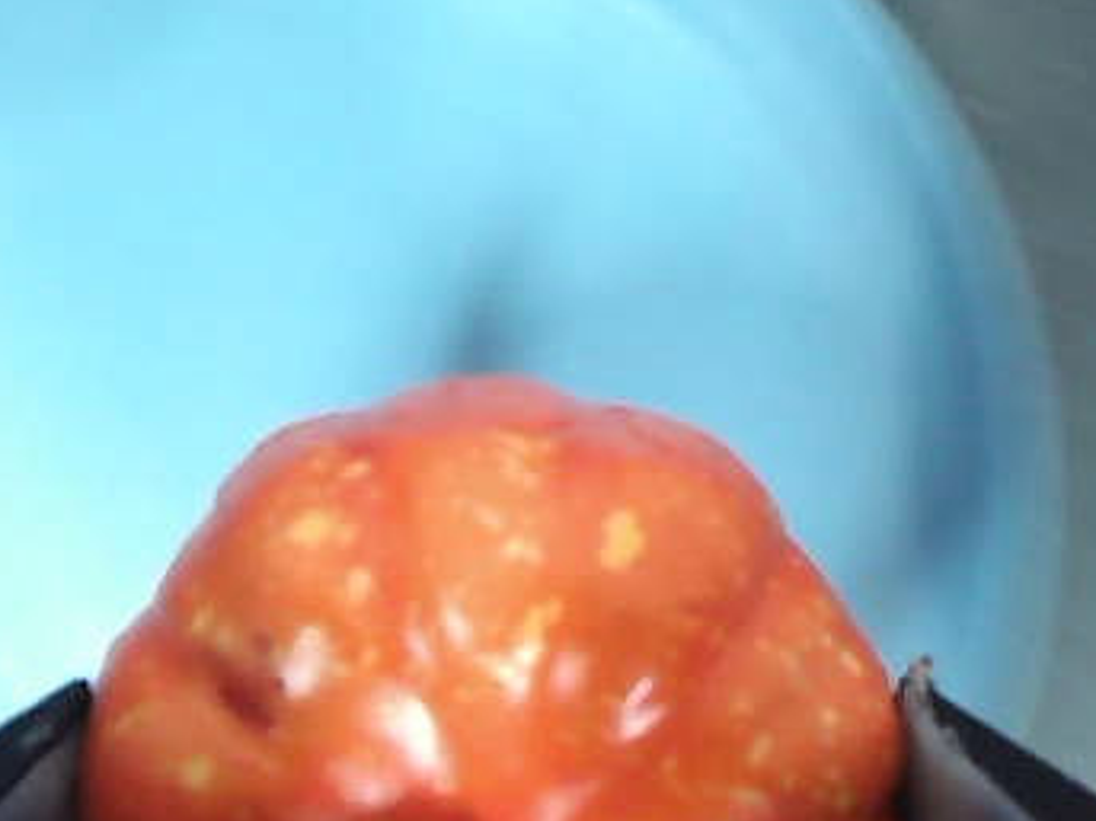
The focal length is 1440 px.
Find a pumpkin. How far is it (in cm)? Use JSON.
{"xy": [503, 784], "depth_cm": 10.5}
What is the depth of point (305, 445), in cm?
12.0
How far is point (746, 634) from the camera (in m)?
0.113
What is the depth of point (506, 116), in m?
0.223
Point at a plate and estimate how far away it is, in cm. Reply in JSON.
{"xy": [282, 257], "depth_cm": 22.2}
